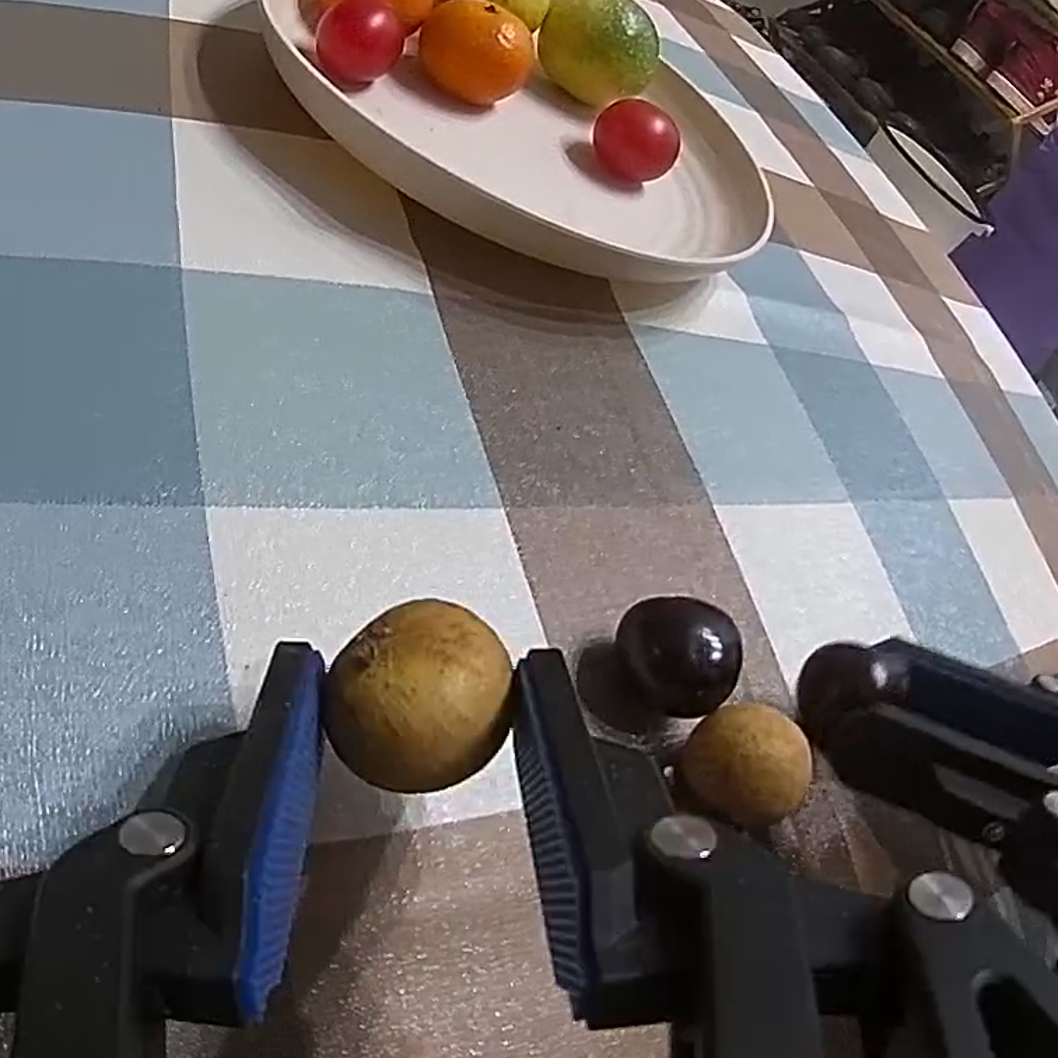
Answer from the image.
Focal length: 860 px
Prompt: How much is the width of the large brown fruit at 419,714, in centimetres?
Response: Looks like 2.9 centimetres.

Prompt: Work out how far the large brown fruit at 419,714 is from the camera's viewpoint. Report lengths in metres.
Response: 0.113 metres from the camera.

